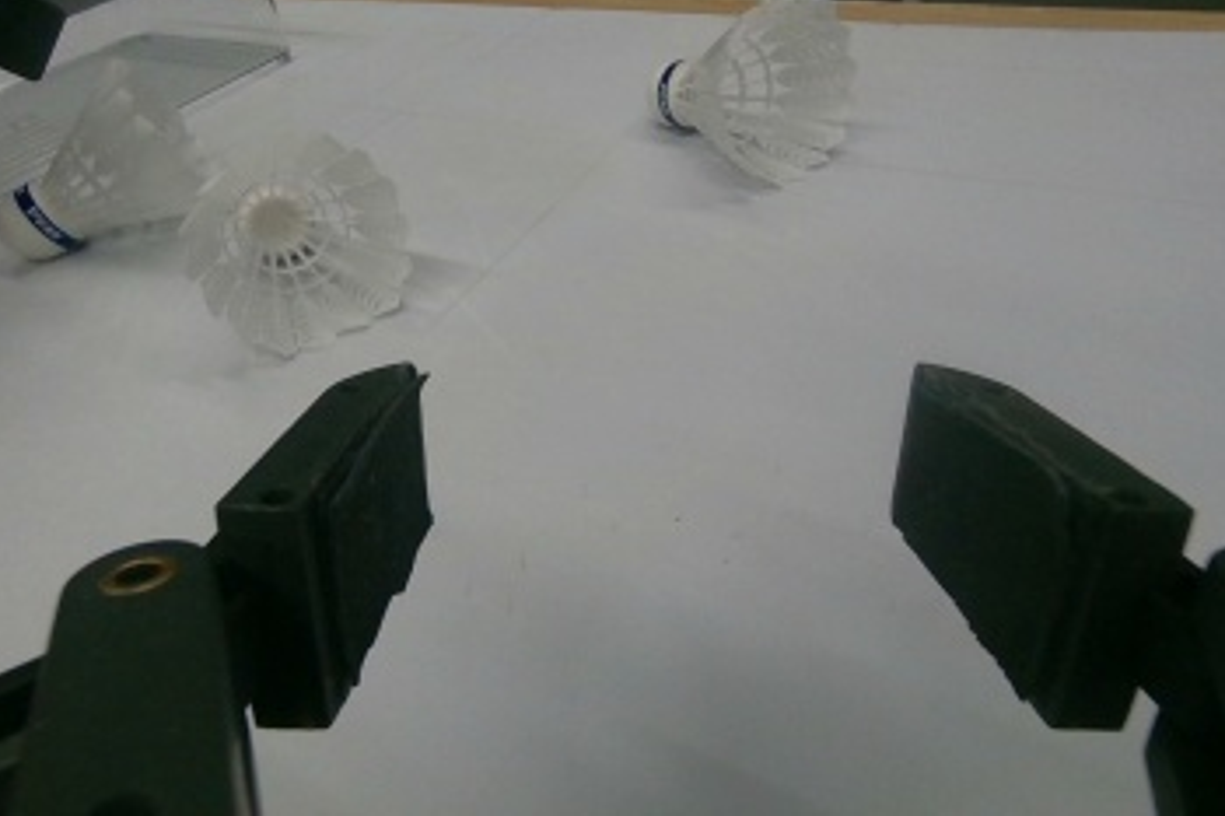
Give me the width of the white feathered shuttlecock @ (757, 92), please. About 5.8 cm.
